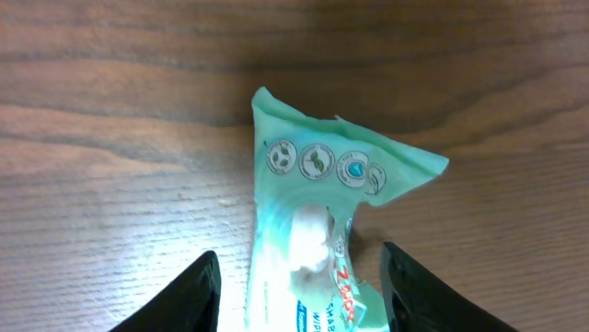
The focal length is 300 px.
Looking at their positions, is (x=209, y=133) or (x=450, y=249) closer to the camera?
(x=209, y=133)

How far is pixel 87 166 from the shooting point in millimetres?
138

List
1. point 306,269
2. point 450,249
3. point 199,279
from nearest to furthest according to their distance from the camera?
1. point 199,279
2. point 306,269
3. point 450,249

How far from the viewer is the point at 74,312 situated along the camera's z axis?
0.14 meters

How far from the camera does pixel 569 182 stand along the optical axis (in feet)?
0.60

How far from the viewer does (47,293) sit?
141 mm

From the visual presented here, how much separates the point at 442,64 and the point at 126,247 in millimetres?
188

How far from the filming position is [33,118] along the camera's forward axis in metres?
0.13

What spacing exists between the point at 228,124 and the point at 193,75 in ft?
0.09

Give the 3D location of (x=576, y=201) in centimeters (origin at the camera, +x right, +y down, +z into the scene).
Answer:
(17.9, 2.3, 18.6)

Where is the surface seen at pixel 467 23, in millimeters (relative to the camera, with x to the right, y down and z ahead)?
(94, -76, 159)

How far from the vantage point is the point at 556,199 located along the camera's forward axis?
0.602ft

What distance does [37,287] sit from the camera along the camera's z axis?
14.0 centimetres

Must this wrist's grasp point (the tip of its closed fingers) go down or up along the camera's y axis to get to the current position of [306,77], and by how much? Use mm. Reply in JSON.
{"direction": "up", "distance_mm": 78}

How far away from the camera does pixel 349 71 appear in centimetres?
15.2

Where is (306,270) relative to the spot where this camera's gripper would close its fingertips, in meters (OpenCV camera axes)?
(0.006, 0.008, 0.026)

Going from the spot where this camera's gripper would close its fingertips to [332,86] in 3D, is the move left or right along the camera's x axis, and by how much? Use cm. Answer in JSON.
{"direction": "right", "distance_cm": 2.1}

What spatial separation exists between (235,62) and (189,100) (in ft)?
0.09

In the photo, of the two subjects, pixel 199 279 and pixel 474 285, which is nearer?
pixel 199 279

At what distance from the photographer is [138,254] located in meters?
0.15

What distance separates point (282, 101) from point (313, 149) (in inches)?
1.26

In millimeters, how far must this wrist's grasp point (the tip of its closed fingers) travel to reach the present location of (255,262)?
51

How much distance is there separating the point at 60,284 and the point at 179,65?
0.12 metres

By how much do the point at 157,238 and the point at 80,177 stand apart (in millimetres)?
45

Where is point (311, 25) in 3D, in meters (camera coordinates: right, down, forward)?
(0.010, -0.068, 0.146)

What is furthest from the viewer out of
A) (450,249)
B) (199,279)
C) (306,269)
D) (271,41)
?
(450,249)

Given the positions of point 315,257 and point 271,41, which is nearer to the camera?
point 315,257
